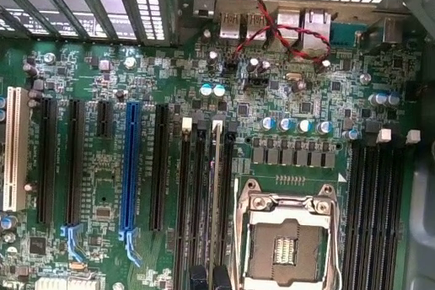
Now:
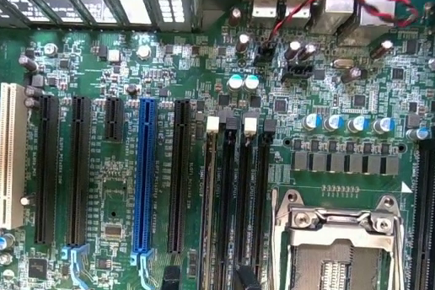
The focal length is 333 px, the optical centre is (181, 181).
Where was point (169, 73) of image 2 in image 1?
[151, 81]
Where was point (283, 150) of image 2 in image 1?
[245, 146]
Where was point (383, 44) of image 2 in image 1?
[324, 62]
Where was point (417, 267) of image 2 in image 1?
[349, 241]
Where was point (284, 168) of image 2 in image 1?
[245, 161]
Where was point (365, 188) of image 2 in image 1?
[309, 178]
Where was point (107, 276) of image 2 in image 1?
[98, 251]
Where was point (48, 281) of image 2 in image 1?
[47, 256]
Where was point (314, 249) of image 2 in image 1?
[268, 227]
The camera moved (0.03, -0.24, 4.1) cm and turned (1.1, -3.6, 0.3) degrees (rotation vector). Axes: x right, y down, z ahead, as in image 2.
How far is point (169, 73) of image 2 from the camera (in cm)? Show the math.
Match in image 1: (151, 81)
Lens distortion: small
Without the rotation = (151, 81) rotated by (-1.1, 3.6, -0.3) degrees = (172, 88)
Parallax in y = 88 - 73 = 15 px
Pixels from centre = 88 - 181 = -93 px
Depth = (focal length · move down - pixels from centre · move ahead) / parallax = (333 · (-0.24) - (-93) · 4.1) / 15 = (-79.92 - (-381.3)) / 15 = 301.38 / 15 = 20.1 cm
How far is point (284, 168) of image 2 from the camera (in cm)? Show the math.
Match in image 1: (245, 161)
Lens distortion: small
Without the rotation = (245, 161) rotated by (-1.1, 3.6, -0.3) degrees = (267, 167)
Parallax in x = 267 - 284 = -17 px
Pixels from centre = 267 - 181 = 86 px
Depth = (focal length · move right - pixels from centre · move ahead) / parallax = (333 · 0.03 - 86 · 4.1) / (-17) = (9.99 - 352.6) / (-17) = -342.61 / (-17) = 20.2 cm
